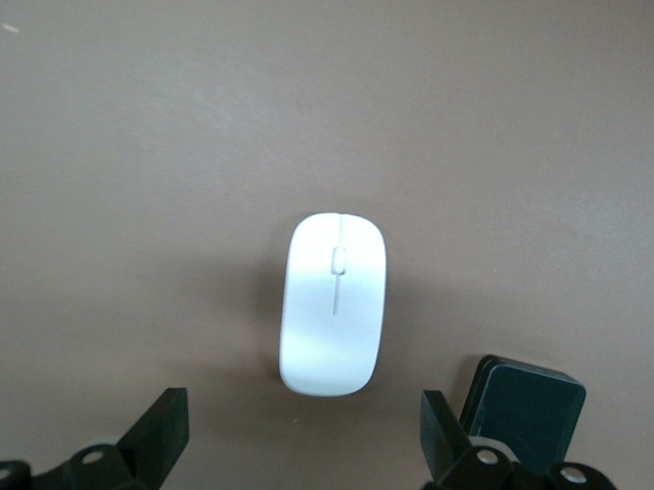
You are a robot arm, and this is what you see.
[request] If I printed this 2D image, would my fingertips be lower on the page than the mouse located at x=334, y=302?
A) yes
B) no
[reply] A
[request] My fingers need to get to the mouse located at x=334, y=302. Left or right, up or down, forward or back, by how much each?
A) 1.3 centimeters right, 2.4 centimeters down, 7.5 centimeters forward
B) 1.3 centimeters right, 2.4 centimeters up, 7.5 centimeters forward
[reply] B
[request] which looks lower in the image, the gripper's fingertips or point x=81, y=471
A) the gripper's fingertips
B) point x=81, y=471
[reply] B
